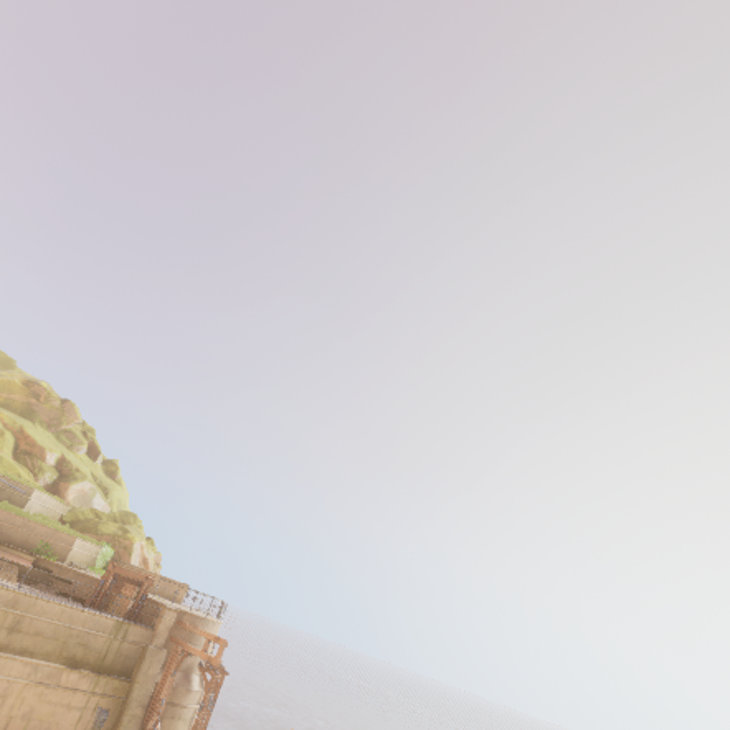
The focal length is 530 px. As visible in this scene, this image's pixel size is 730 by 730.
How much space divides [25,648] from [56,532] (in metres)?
7.84

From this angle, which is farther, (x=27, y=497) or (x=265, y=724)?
(x=265, y=724)

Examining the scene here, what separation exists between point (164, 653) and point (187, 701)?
2.80m

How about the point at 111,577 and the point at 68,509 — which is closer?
the point at 111,577

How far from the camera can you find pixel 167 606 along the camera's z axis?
23.8m

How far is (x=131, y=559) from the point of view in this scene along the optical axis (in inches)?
1200

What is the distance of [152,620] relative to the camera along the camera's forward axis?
2419cm

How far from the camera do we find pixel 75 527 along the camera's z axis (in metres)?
31.0

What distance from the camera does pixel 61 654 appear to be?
2026cm

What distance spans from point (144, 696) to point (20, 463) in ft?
61.3

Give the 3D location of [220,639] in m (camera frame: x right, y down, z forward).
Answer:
(-6.47, 12.09, 22.62)

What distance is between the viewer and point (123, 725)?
2140 centimetres

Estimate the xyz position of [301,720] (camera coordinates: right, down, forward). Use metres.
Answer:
(-8.80, 46.92, 68.76)

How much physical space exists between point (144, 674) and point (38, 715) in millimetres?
4304

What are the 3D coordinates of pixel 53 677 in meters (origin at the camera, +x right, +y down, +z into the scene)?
(-12.40, 12.40, 19.79)

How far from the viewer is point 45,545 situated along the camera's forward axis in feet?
84.2

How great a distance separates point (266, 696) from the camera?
78137mm

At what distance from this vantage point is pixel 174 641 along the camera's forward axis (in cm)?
2395

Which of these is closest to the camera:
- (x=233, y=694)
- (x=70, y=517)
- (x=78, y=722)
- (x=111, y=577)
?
(x=78, y=722)

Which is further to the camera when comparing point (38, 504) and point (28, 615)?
point (38, 504)

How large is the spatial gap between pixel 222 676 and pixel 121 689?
571cm

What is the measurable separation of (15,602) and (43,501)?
11.1 metres

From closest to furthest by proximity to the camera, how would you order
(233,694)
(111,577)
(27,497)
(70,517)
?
(111,577), (27,497), (70,517), (233,694)
